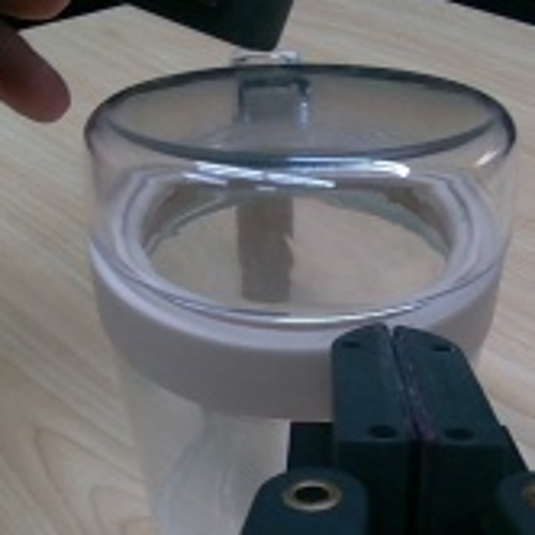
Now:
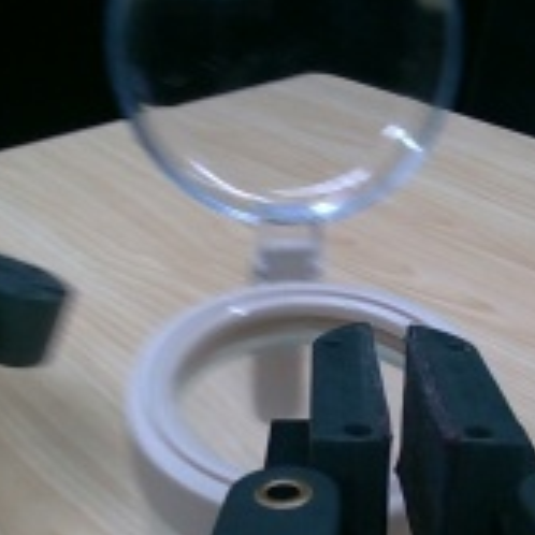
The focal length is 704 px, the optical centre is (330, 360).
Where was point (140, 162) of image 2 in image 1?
[114, 54]
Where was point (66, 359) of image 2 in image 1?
[31, 244]
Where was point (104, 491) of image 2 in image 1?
[83, 378]
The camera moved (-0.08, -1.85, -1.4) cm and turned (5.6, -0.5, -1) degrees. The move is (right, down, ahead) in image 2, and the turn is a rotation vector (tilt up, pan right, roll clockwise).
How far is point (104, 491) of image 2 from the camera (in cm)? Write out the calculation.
Match in image 1: (83, 378)
Lens distortion: small
Corrected for the turn = (83, 378) rotated by (-5.6, 0.5, 1) degrees = (87, 443)
Parallax in y = 443 - 491 = -48 px
Pixels from centre = 443 - 360 = 83 px
Depth = (focal length × move down - pixels from centre × move ahead) / parallax = (704 × (-1.85) - 83 × (-1.4)) / (-48) = (-1302.4 - (-116.2)) / (-48) = -1186.2 / (-48) = 24.7 cm
